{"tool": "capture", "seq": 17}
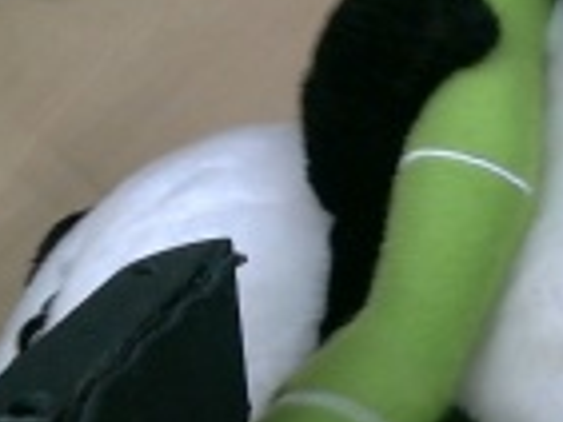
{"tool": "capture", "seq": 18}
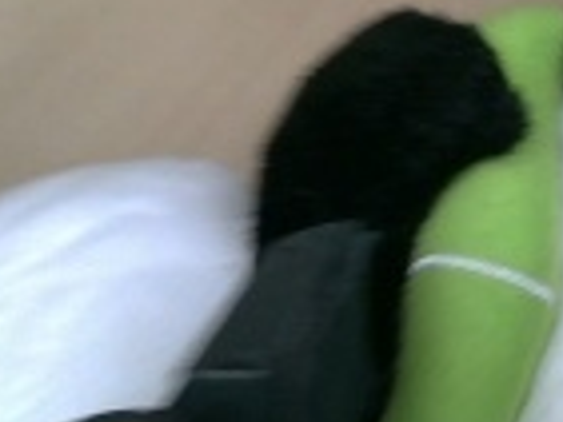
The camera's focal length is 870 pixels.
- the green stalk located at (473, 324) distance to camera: 4 inches.
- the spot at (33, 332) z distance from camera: 5 inches.
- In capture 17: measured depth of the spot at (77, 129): 8 inches.
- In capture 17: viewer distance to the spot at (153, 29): 7 inches.
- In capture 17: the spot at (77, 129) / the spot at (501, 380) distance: 5 inches.
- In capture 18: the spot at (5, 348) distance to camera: 5 inches.
